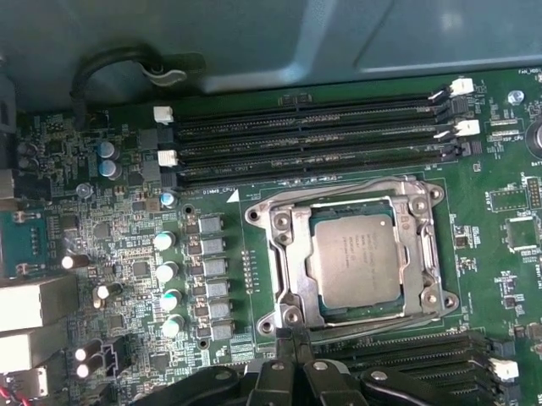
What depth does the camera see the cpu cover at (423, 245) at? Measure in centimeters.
approx. 16.5 cm
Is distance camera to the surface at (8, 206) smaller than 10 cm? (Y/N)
N
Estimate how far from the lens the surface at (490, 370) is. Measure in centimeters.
approx. 15.6 cm
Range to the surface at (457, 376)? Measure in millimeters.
approx. 164 mm
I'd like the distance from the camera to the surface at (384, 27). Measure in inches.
approx. 5.1 in
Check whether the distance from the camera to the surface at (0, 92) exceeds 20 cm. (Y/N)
N
